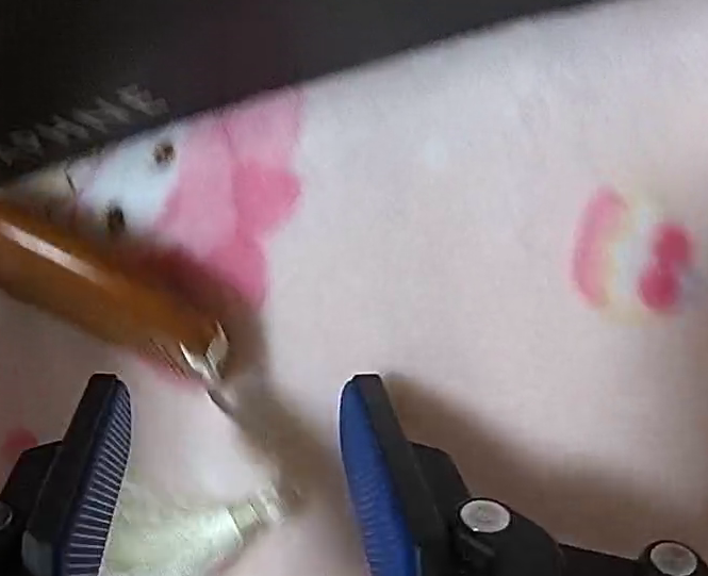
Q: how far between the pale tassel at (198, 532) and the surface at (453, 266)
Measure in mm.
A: Approx. 84 millimeters
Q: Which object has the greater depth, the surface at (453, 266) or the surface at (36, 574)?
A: The surface at (453, 266)
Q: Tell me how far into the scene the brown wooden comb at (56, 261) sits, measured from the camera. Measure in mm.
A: Approx. 133 millimeters
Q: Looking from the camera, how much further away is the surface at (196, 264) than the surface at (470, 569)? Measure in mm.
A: Approx. 70 millimeters
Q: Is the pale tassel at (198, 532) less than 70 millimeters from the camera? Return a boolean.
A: False
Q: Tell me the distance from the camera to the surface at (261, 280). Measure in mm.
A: Approx. 139 millimeters
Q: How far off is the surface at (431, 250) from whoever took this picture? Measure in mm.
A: Approx. 125 millimeters
